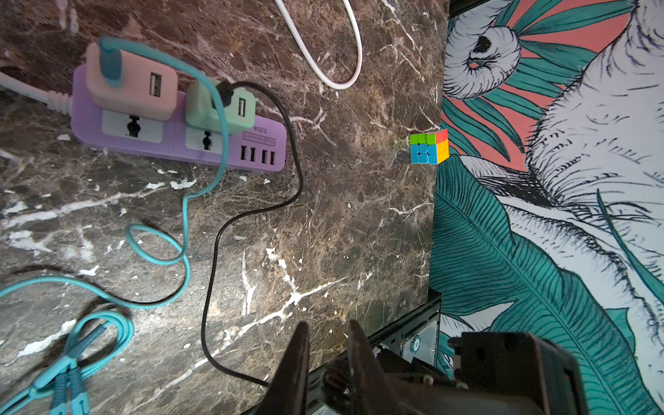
Carrying the purple power strip to the colour cube @ (x=430, y=146) means a horizontal move to the right in the frame.
Horizontal move in the image needed to bring the green adapter to the colour cube @ (x=430, y=146): right.
Distance to the camera of the colour cube @ (x=430, y=146), compared with the purple power strip: farther.
toward the colour cube @ (x=430, y=146), the camera-relative depth direction for the green adapter: farther
